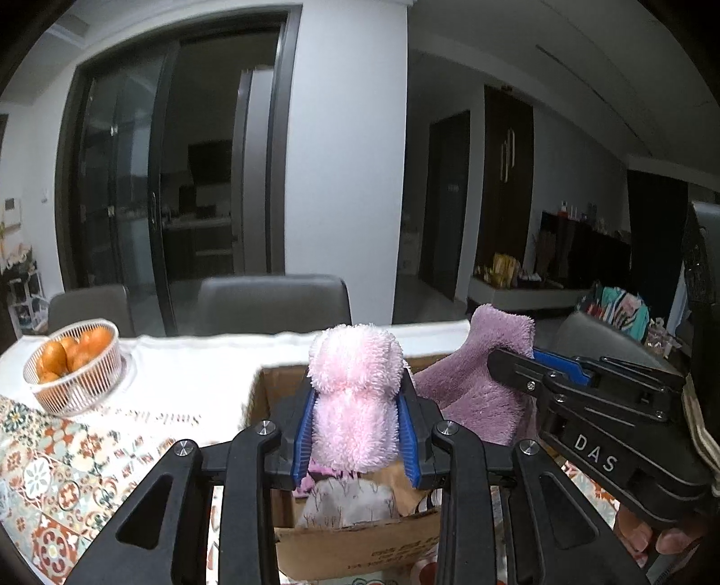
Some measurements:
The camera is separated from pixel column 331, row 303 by 24in.
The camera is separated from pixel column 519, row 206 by 89in.
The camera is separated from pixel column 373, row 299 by 59in.
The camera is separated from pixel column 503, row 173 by 82in.
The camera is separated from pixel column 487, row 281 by 88in.
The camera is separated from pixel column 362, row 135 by 46in.
